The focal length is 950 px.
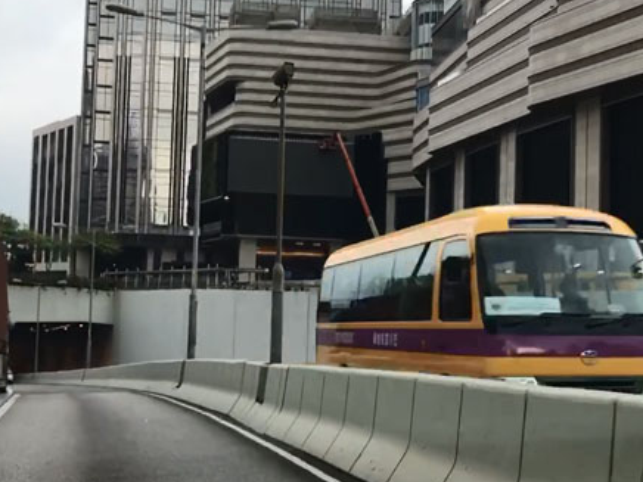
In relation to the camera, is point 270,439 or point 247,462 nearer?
point 247,462

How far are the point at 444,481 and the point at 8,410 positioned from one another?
12.8m

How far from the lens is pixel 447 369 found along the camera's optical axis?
12.6m

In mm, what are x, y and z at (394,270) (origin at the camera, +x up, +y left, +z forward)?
(-479, -1184, 15435)

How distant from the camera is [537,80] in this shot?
52860mm

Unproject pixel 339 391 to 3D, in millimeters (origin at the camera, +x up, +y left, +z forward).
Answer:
(-1733, -212, 10956)

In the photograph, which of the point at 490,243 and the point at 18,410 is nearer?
the point at 490,243

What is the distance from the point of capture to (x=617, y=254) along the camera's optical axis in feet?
39.8

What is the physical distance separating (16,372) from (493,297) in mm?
67522

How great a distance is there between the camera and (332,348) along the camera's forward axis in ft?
61.0

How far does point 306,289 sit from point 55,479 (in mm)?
45186

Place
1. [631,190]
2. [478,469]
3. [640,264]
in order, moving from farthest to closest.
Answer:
[631,190], [640,264], [478,469]

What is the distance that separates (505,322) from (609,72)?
3954 centimetres

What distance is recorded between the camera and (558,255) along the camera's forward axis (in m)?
12.0

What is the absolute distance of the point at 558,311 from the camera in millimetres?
11397

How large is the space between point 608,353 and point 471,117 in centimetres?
5288

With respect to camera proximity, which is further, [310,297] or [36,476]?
[310,297]

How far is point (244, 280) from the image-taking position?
56.7 m

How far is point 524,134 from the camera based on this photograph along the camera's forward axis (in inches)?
2288

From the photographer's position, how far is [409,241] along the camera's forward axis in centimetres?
1512

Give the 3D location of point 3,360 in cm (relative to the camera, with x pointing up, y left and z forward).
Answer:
(-332, 882, 2621)

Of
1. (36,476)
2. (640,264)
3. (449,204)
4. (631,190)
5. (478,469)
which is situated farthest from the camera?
(449,204)

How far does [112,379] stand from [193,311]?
11.9m
